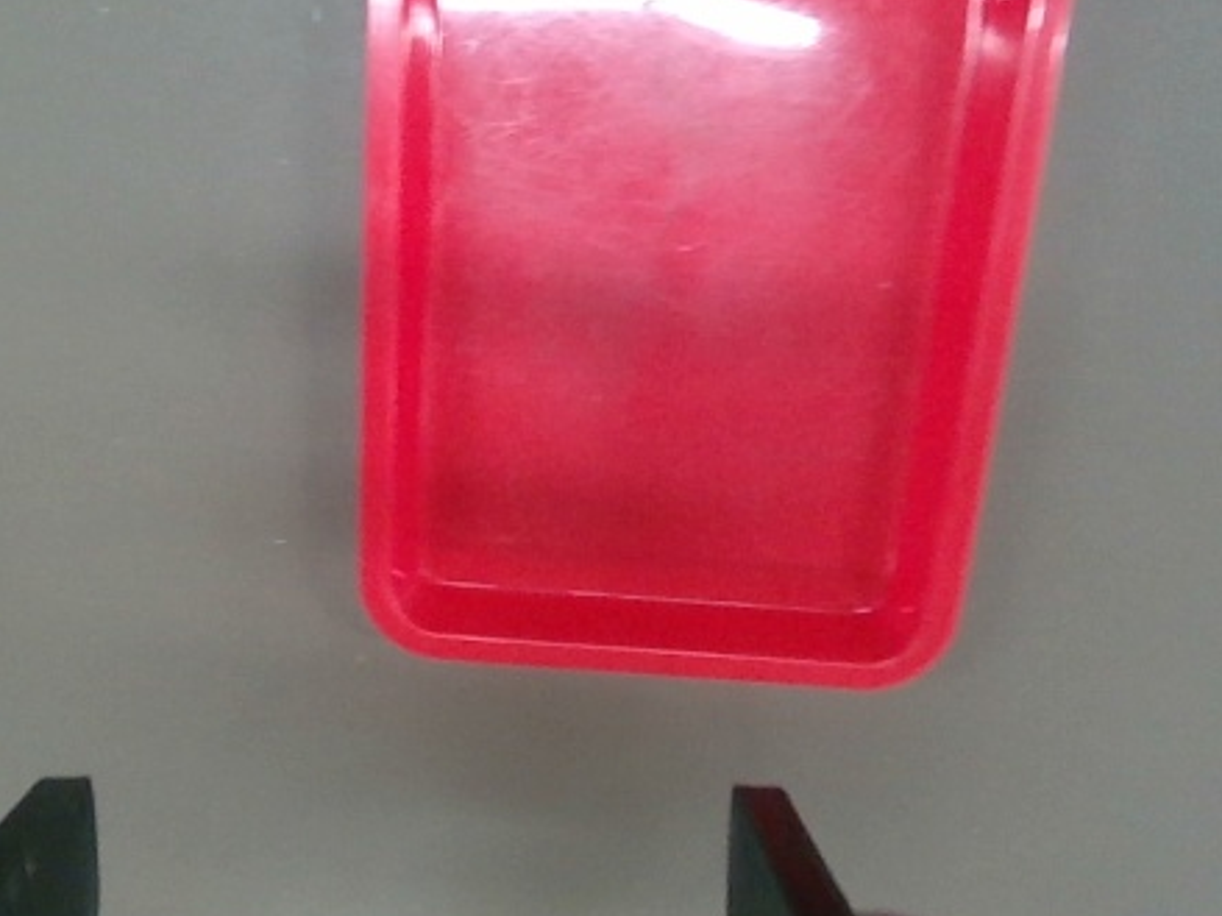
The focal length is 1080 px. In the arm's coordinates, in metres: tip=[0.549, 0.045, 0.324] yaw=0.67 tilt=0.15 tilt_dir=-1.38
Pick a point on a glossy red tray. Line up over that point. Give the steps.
Glossy red tray: pixel (713, 121)
Where the gripper would land: (512, 368)
Offset right in the picture ≈ 0.085 m
Offset up in the picture ≈ 0.106 m
Picture right, in the arm's axes = (cos(yaw), sin(yaw)) = (cos(0.67), sin(0.67)) = (0.784, 0.621)
Picture up, in the arm's axes = (-sin(yaw), cos(yaw)) = (-0.621, 0.784)
Move = offset right * picture right + offset up * picture up = 0.085 * (0.784, 0.621) + 0.106 * (-0.621, 0.784) = (0.001, 0.136) m
Goal = tip + move = (0.549, 0.045) + (0.001, 0.136) = (0.550, 0.181) m
Length of the move = sqrt(0.001^2 + 0.136^2) = 0.136 m
Lined up before the move (within 0.02 m)? 0.136 >= 0.02, so no
